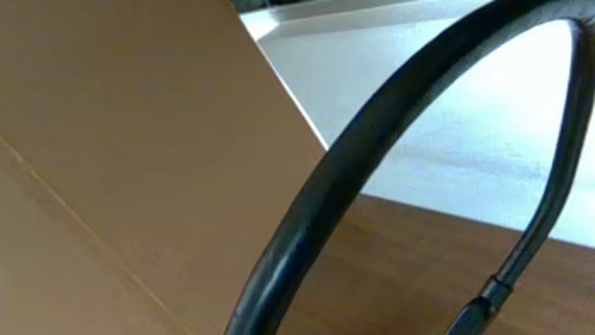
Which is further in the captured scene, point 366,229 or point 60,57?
point 366,229

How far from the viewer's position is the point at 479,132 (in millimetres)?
760

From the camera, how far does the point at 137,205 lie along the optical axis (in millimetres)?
835

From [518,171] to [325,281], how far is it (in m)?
0.362

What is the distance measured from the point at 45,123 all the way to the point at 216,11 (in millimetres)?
320

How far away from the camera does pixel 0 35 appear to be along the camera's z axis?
0.690 m

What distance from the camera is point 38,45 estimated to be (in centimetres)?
72.0

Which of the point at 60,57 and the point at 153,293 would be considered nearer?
the point at 60,57

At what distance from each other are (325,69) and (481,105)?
24.7 centimetres

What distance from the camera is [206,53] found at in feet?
2.887

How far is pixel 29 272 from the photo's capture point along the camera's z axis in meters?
0.741

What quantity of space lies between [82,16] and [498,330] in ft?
2.282

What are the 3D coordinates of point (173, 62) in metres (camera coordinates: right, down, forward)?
(-0.191, -0.159, 0.845)

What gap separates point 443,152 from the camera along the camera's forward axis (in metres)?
0.842

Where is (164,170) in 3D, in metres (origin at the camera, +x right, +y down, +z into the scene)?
(-0.209, 0.004, 0.856)

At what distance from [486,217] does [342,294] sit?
0.250 m

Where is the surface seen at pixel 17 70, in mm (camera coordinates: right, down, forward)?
(-371, -130, 707)

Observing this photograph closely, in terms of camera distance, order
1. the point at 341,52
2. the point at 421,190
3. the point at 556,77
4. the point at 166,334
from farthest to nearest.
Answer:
the point at 421,190
the point at 166,334
the point at 341,52
the point at 556,77

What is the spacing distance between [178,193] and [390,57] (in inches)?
14.88

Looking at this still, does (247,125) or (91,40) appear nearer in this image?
(91,40)

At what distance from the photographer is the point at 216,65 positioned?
893 mm

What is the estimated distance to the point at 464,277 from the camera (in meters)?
0.830

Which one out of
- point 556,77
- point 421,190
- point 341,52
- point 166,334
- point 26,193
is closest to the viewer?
point 556,77
